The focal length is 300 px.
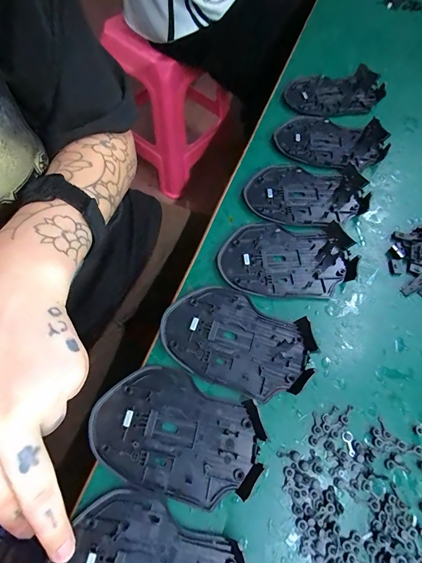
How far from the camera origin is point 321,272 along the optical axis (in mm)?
266

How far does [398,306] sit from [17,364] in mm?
278

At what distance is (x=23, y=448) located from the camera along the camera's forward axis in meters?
0.153

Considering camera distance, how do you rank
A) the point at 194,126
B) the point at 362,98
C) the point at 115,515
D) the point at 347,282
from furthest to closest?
the point at 194,126 → the point at 362,98 → the point at 347,282 → the point at 115,515

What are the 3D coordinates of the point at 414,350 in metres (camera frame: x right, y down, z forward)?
(0.161, 0.054, 0.240)

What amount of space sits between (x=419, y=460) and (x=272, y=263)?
0.175 metres

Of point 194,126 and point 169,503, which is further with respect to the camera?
point 194,126

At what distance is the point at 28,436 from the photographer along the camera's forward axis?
0.155m

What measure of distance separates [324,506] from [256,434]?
2.27 inches

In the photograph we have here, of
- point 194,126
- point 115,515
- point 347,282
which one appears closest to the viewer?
point 115,515

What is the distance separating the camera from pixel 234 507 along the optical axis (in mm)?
194

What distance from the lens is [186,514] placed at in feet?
0.618

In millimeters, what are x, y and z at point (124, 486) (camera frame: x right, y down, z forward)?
(-55, 131, 194)

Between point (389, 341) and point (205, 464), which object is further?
point (389, 341)

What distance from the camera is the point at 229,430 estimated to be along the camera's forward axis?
0.686 feet

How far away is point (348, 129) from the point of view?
1.131 ft

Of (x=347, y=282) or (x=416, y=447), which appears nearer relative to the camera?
(x=416, y=447)

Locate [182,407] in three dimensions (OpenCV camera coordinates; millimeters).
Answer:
(-20, 89, 215)

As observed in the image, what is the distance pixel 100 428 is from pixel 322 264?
0.715 feet

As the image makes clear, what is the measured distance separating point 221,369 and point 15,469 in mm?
134

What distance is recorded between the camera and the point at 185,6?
69.0cm

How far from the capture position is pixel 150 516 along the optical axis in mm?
187

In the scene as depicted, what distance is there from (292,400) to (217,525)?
0.092m
